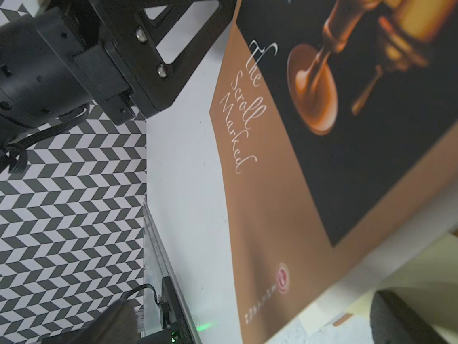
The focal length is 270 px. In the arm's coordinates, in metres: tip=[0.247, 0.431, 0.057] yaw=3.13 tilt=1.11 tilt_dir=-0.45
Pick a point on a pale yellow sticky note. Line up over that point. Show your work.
Pale yellow sticky note: pixel (435, 286)
Spot straight below the gripper: (228, 303)
Offset right in the picture: about 0.042 m
Offset up in the picture: about 0.014 m
Picture right, in the arm's axes = (cos(yaw), sin(yaw)) = (cos(3.13), sin(3.13)) = (-1.000, 0.012)
Picture up, in the arm's axes = (-sin(yaw), cos(yaw)) = (-0.012, -1.000)
Move = offset right * picture right + offset up * picture up = 0.042 * (-1.000, 0.012) + 0.014 * (-0.012, -1.000) = (-0.042, -0.013) m
Target = tip + move = (0.247, 0.431) + (-0.042, -0.013) = (0.205, 0.418) m
Length of the move = sqrt((-0.042)^2 + (-0.013)^2) = 0.044 m
Lined up before the move (within 0.02 m)? 0.044 >= 0.02, so no
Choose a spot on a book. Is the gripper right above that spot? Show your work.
Book: pixel (350, 109)
Spot straight below the gripper: (228, 303)
Offset right in the picture: about 0.032 m
Offset up in the picture: about 0.061 m
Picture right, in the arm's axes = (cos(yaw), sin(yaw)) = (cos(3.13), sin(3.13)) = (-1.000, 0.012)
Picture up, in the arm's axes = (-sin(yaw), cos(yaw)) = (-0.012, -1.000)
Move = offset right * picture right + offset up * picture up = 0.032 * (-1.000, 0.012) + 0.061 * (-0.012, -1.000) = (-0.033, -0.061) m
Target = tip + move = (0.247, 0.431) + (-0.033, -0.061) = (0.214, 0.370) m
Length of the move = sqrt((-0.033)^2 + (-0.061)^2) = 0.069 m
Lined up (within 0.02 m)? 0.069 >= 0.02, so no
